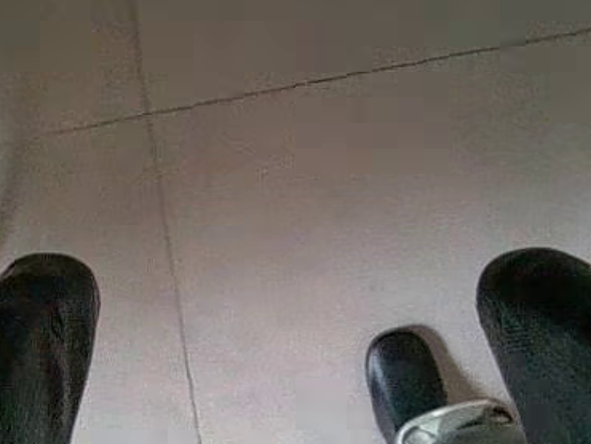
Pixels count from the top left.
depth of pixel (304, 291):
25.3 inches
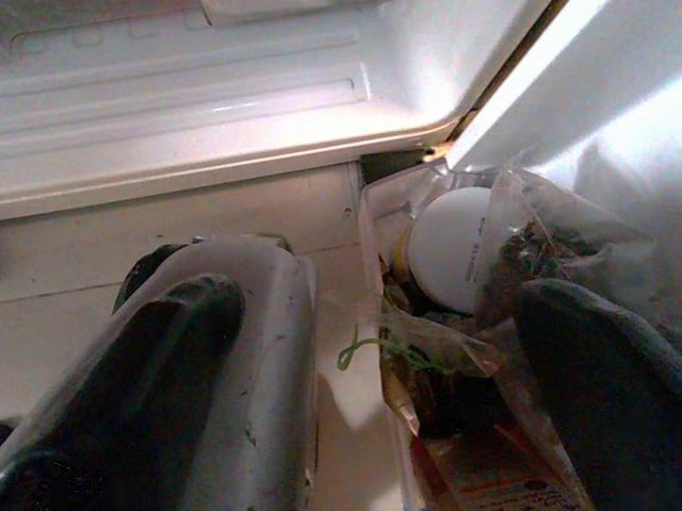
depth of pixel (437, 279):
9.8 inches
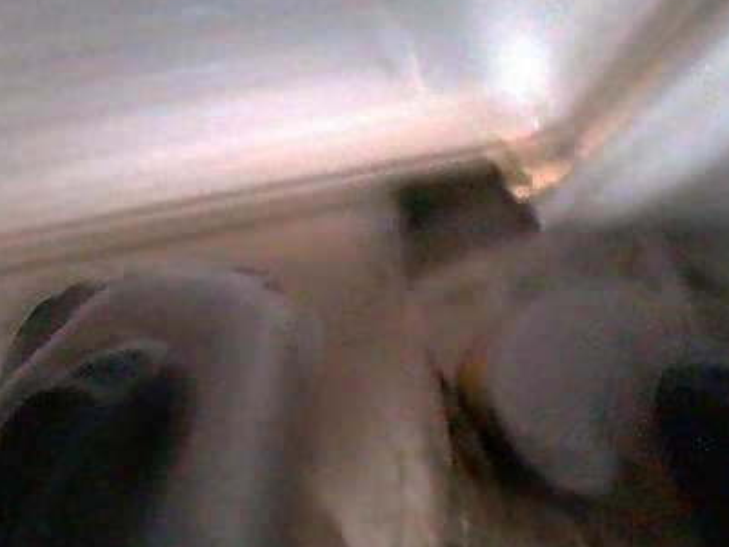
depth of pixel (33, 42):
14.1 inches
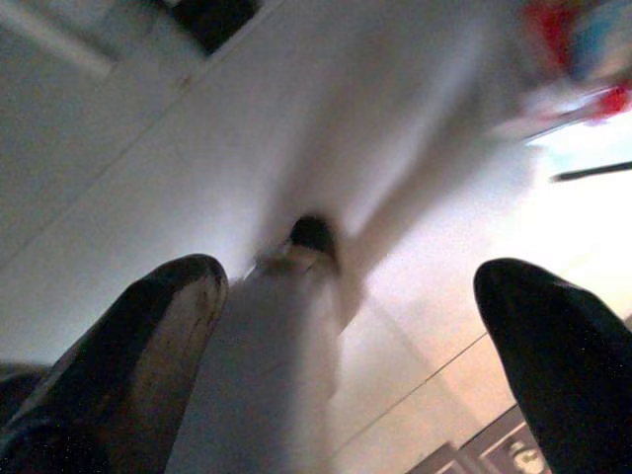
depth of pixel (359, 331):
24.7 inches
